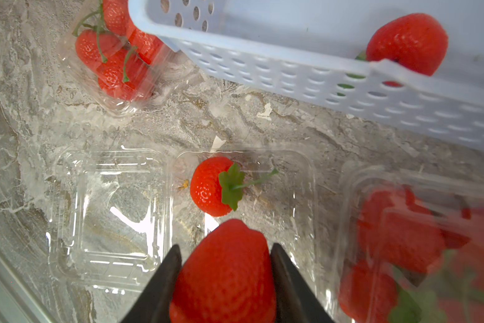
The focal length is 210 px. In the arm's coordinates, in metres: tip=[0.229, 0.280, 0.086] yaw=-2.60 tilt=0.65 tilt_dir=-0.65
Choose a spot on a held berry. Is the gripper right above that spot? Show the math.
Held berry: pixel (225, 273)
Going straight down, the gripper lands at: (229, 256)
Error right in the picture ≈ 0.004 m
Error up in the picture ≈ 0.003 m
Picture right, in the arm's axes = (cos(yaw), sin(yaw)) = (cos(-2.60), sin(-2.60)) = (-0.857, -0.516)
Picture up, in the arm's axes = (-sin(yaw), cos(yaw)) = (0.516, -0.857)
Move = error right * picture right + error up * picture up = 0.004 * (-0.857, -0.516) + 0.003 * (0.516, -0.857) = (-0.002, -0.005) m
New position = tip + move = (0.229, 0.280) + (-0.002, -0.005) = (0.227, 0.275) m
Length of the move = sqrt((-0.002)^2 + (-0.005)^2) = 0.005 m
Lined up (within 0.02 m)? 0.005 < 0.02, so yes
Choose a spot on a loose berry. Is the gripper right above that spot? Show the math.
Loose berry: pixel (215, 185)
Going straight down, the gripper lands at: (229, 256)
Error right in the picture ≈ -0.022 m
Error up in the picture ≈ 0.026 m
Picture right, in the arm's axes = (cos(yaw), sin(yaw)) = (cos(-2.60), sin(-2.60)) = (-0.857, -0.516)
Picture up, in the arm's axes = (-sin(yaw), cos(yaw)) = (0.516, -0.857)
Move = error right * picture right + error up * picture up = -0.022 * (-0.857, -0.516) + 0.026 * (0.516, -0.857) = (0.032, -0.011) m
New position = tip + move = (0.229, 0.280) + (0.032, -0.011) = (0.261, 0.269) m
Length of the move = sqrt(0.032^2 + (-0.011)^2) = 0.034 m
Lined up (within 0.02 m)? 0.034 >= 0.02, so no
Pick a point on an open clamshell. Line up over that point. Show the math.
Open clamshell: pixel (106, 218)
Going straight down, the gripper lands at: (229, 256)
Error right in the picture ≈ -0.146 m
Error up in the picture ≈ -0.009 m (as if seen from straight overhead; perspective puts the point's pixel above the landing spot)
Picture right, in the arm's axes = (cos(yaw), sin(yaw)) = (cos(-2.60), sin(-2.60)) = (-0.857, -0.516)
Picture up, in the arm's axes = (-sin(yaw), cos(yaw)) = (0.516, -0.857)
Move = error right * picture right + error up * picture up = -0.146 * (-0.857, -0.516) + (-0.009) * (0.516, -0.857) = (0.120, 0.083) m
New position = tip + move = (0.229, 0.280) + (0.120, 0.083) = (0.349, 0.363) m
Length of the move = sqrt(0.120^2 + 0.083^2) = 0.146 m
Lined up before moving (within 0.02 m)? 0.146 >= 0.02, so no
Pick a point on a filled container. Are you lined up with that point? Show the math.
Filled container: pixel (119, 50)
Going straight down, the gripper lands at: (229, 256)
Error right in the picture ≈ -0.107 m
Error up in the picture ≈ 0.127 m
Picture right, in the arm's axes = (cos(yaw), sin(yaw)) = (cos(-2.60), sin(-2.60)) = (-0.857, -0.516)
Picture up, in the arm's axes = (-sin(yaw), cos(yaw)) = (0.516, -0.857)
Move = error right * picture right + error up * picture up = -0.107 * (-0.857, -0.516) + 0.127 * (0.516, -0.857) = (0.157, -0.054) m
New position = tip + move = (0.229, 0.280) + (0.157, -0.054) = (0.386, 0.226) m
Length of the move = sqrt(0.157^2 + (-0.054)^2) = 0.166 m
Lined up (within 0.02 m)? 0.166 >= 0.02, so no
